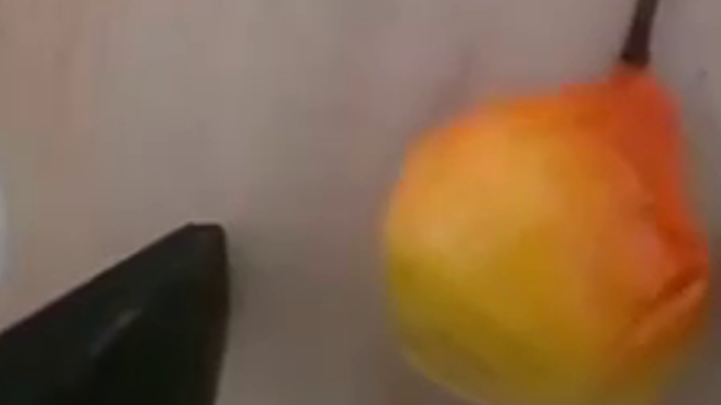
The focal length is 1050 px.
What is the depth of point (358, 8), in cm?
10.9
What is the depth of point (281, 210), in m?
0.11
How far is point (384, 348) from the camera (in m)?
0.11
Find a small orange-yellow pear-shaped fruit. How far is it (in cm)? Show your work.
Pixel: (545, 245)
Endpoints: (388, 212), (685, 178)
Apparent span = √((685 − 388)² + (212 − 178)²) = 299 px
Actual span ≈ 2.5 cm
Distance from the camera = focal length × actual span ÷ apparent span = 1050 × 2.5 ÷ 299 = 8.8 cm
